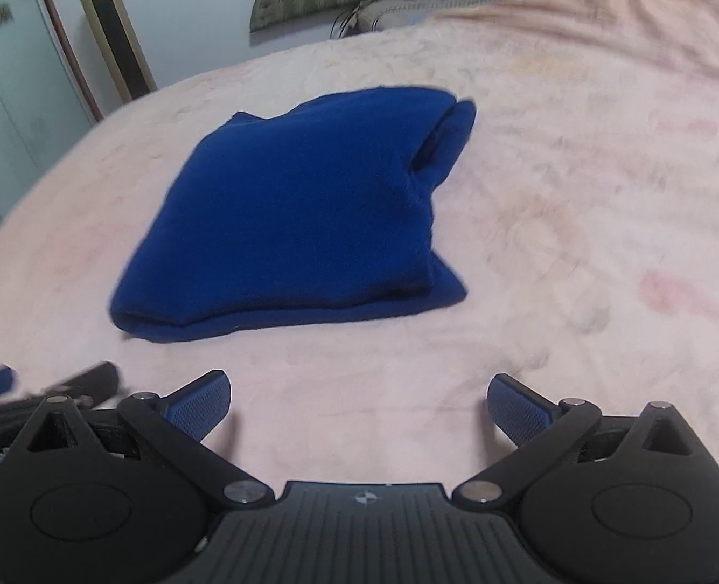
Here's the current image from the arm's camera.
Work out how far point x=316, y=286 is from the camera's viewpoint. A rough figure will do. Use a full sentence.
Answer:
The camera is separated from point x=316, y=286 by 21 cm.
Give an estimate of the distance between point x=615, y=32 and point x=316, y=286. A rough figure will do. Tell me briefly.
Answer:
Straight-line distance, point x=615, y=32 to point x=316, y=286: 60 cm.
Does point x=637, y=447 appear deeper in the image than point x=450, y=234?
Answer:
No
